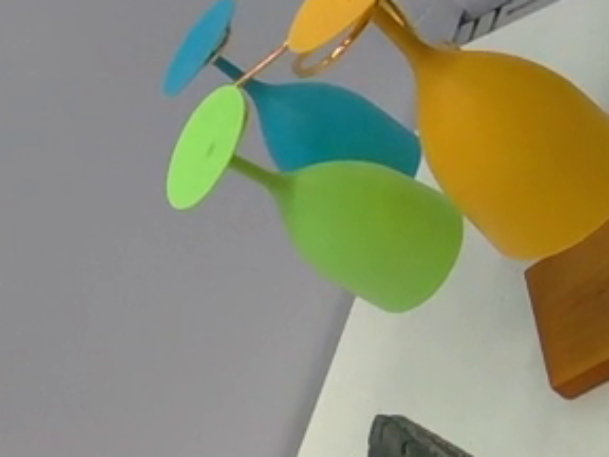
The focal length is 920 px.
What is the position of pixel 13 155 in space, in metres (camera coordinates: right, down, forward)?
(-0.244, -0.063, 0.750)

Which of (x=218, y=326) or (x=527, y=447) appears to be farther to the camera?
(x=218, y=326)

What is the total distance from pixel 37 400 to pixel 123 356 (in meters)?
0.09

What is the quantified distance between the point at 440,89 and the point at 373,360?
1.466 feet

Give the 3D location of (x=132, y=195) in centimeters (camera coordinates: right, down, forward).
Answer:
(-15.5, -3.0, 81.7)

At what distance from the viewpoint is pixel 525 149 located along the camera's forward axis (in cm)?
46.6

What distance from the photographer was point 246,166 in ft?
1.74

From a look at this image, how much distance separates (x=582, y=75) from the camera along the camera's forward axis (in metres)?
0.88

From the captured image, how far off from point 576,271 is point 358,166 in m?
0.23

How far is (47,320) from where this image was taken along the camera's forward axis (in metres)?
0.74

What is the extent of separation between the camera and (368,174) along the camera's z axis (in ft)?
1.86

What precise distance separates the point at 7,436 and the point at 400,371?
1.143 feet

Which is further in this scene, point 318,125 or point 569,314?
point 569,314

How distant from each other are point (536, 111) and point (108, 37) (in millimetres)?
476

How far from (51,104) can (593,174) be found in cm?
47.5

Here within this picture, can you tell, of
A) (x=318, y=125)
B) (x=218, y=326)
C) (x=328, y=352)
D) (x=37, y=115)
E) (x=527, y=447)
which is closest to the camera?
(x=318, y=125)

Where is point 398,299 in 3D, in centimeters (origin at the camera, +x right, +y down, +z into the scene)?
(5.6, 4.5, 58.8)

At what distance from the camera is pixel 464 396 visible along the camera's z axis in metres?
0.75

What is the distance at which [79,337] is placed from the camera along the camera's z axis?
29.90 inches

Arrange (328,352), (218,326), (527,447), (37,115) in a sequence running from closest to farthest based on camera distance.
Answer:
(527,447) → (37,115) → (218,326) → (328,352)

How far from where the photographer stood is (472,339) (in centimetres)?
78.8

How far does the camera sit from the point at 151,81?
0.85 m
